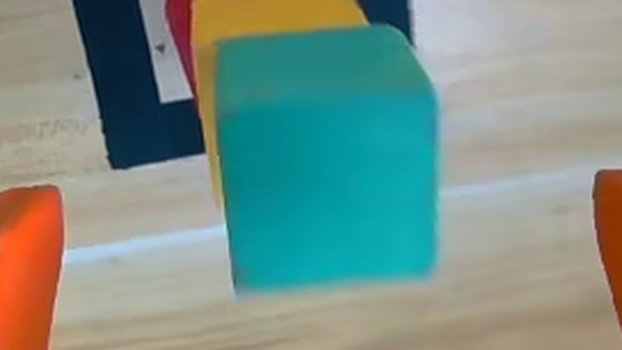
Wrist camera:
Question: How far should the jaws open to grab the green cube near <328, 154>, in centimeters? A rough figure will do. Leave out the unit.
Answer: 4

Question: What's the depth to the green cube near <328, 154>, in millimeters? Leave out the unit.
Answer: 164

